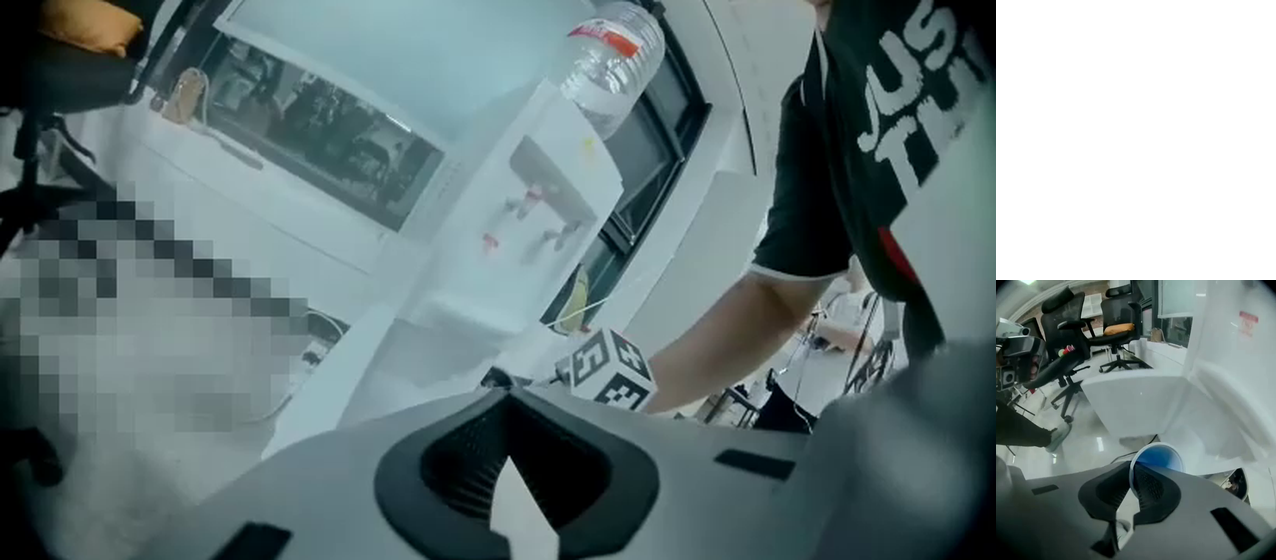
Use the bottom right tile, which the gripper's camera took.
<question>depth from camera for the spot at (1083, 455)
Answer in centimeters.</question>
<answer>The spot at (1083, 455) is at a depth of 44.6 centimeters.</answer>
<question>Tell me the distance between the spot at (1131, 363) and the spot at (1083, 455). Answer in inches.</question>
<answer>The vector from the spot at (1131, 363) to the spot at (1083, 455) has a length of 48.9 inches.</answer>
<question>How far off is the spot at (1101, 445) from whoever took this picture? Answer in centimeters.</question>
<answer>From where the picture was taken, the spot at (1101, 445) is about 48.4 centimeters away.</answer>
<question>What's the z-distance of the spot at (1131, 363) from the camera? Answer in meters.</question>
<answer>Relative to the camera, the spot at (1131, 363) sits at a depth of 1.069 meters.</answer>
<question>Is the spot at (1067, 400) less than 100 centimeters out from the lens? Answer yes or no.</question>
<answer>yes</answer>
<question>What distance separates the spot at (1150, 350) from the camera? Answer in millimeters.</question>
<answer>The estimated depth of the spot at (1150, 350) from the camera is 825 millimeters.</answer>
